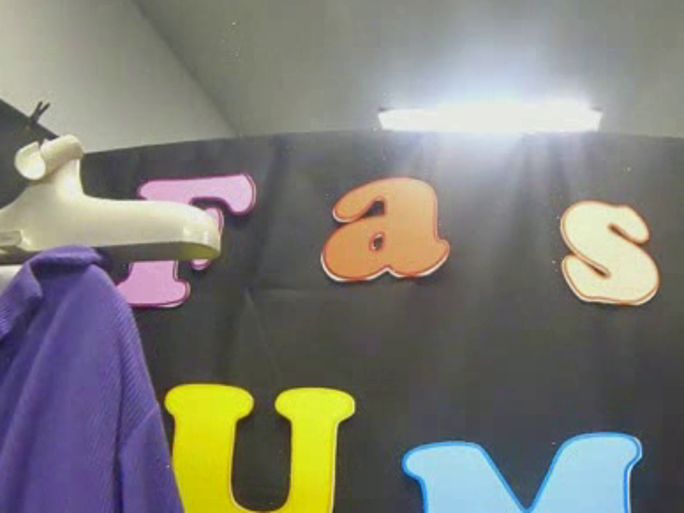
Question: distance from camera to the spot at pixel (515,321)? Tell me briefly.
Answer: Seen from the camera, the spot at pixel (515,321) lies at a depth of 880 millimetres.

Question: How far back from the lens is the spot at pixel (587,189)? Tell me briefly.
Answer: The spot at pixel (587,189) has a depth from the camera of 1006 millimetres.

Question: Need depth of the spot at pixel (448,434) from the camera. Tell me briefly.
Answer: Along the camera's viewing axis, the spot at pixel (448,434) is 799 millimetres out.

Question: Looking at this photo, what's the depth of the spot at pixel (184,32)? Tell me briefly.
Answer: Relative to the camera, the spot at pixel (184,32) sits at a depth of 2569 millimetres.

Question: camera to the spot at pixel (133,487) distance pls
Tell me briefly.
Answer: The spot at pixel (133,487) lies at roughly 352 millimetres from the camera.

